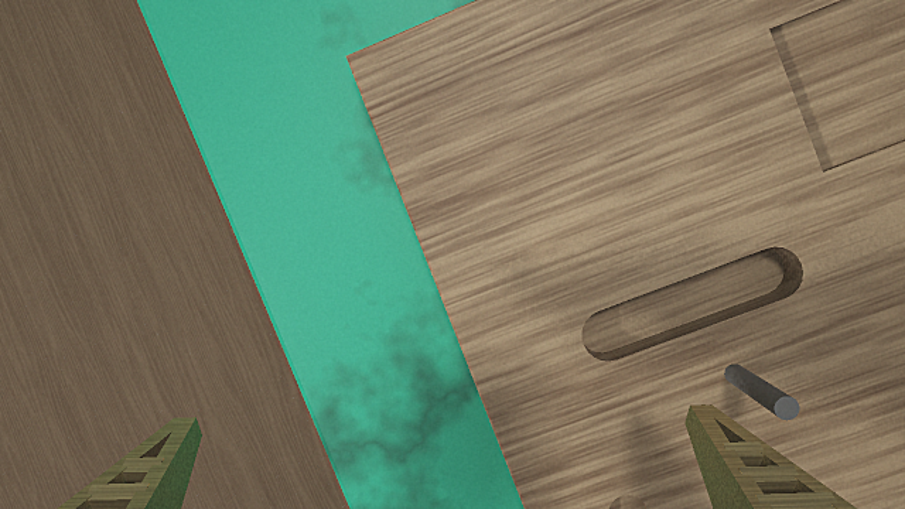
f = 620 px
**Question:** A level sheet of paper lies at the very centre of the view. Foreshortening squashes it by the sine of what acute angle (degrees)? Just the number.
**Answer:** 84

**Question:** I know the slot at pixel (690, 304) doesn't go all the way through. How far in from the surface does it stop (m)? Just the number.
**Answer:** 0.011

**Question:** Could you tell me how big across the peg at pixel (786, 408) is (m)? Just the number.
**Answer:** 0.005

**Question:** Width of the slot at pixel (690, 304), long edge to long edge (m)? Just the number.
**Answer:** 0.014

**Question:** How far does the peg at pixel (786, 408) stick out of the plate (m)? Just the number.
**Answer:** 0.030

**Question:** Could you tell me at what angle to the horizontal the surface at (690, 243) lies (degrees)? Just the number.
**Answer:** 0

